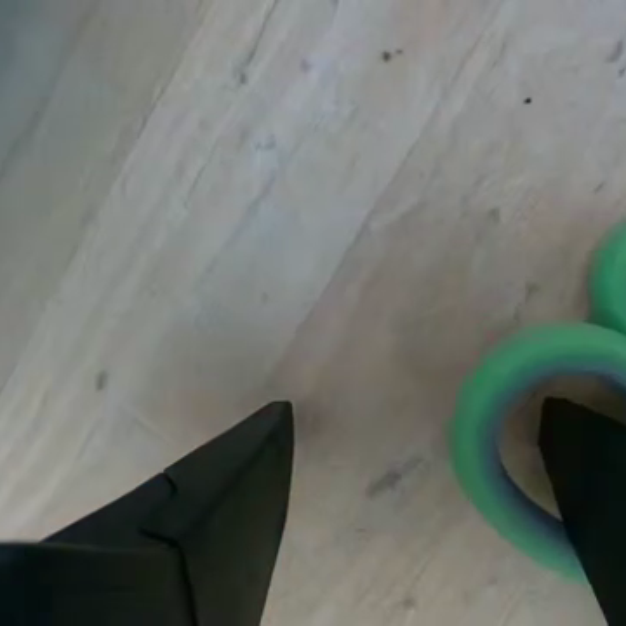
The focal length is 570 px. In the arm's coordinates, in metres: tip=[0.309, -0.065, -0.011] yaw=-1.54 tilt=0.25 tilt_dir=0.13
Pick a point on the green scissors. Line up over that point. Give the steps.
Green scissors: pixel (619, 348)
Where the gripper would land: (414, 416)
Gap right in the picture ≈ 0.034 m
Gap up in the picture ≈ 0.016 m
Picture right, in the arm's axes = (cos(yaw), sin(yaw)) = (cos(-1.54), sin(-1.54)) = (0.031, -1.000)
Picture up, in the arm's axes = (-sin(yaw), cos(yaw)) = (1.000, 0.031)
Move = gap right × picture right + gap up × picture up = 0.034 × (0.031, -1.000) + 0.016 × (1.000, 0.031) = (0.017, -0.034) m
Target = tip + move = (0.309, -0.065) + (0.017, -0.034) = (0.326, -0.099) m
Distance to move = √(0.017² + (-0.034)²) = 0.038 m
Lined up before the move (within 0.02 m)? 0.038 ≥ 0.02, so no
